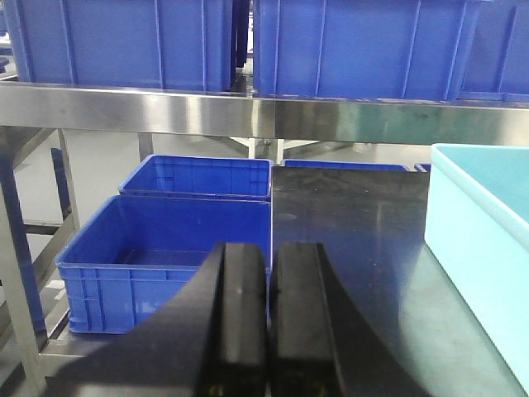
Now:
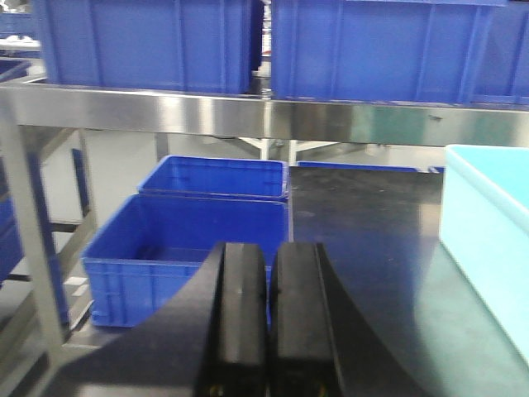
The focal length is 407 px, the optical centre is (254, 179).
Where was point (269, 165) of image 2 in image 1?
[255, 163]
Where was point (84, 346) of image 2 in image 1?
[62, 355]
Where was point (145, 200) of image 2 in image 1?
[126, 201]
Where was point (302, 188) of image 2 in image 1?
[285, 190]
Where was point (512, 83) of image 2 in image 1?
[498, 79]
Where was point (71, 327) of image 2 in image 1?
[48, 335]
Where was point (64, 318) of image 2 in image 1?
[41, 326]
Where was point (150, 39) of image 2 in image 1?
[127, 34]
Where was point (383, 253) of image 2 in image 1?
[368, 257]
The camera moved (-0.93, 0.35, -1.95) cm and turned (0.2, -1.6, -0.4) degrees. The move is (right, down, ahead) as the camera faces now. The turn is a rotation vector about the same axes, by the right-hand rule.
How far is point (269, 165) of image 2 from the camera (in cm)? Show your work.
In image 1: (255, 163)
Lens distortion: small
With the camera's turn undone = (255, 163) rotated by (-0.2, 1.6, 0.4) degrees = (266, 164)
Disparity in x = 266 - 269 = -3 px, too small to triangulate
Depth by eye ≈ 119.9 cm
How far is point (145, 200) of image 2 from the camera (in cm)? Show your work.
In image 1: (126, 201)
Lens distortion: small
With the camera's turn undone = (126, 201) rotated by (-0.2, 1.6, 0.4) degrees = (138, 201)
Disparity in x = 138 - 145 = -7 px, too small to triangulate
Depth by eye ≈ 102.7 cm
